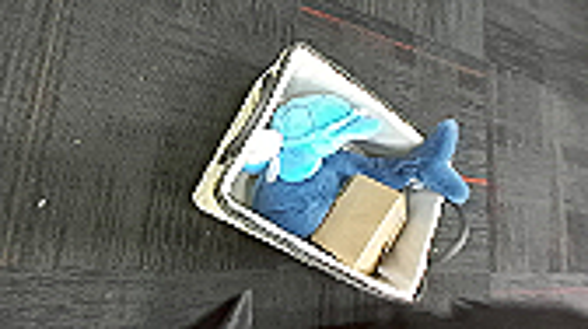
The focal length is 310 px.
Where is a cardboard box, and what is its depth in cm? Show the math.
Location: (362, 222)
Edges: (341, 257), (386, 186)
Size in the image = √((386 − 341)² + (257 − 186)²) = 84 px
Actual size ≈ 13.1 cm
Distance from the camera = focal length × actual size / size in the image = 310 × 13.1 / 84 = 48.3 cm
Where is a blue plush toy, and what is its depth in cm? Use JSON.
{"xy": [316, 162], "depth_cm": 46.7}
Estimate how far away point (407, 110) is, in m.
0.805
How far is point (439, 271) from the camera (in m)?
0.790
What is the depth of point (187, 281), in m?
0.545
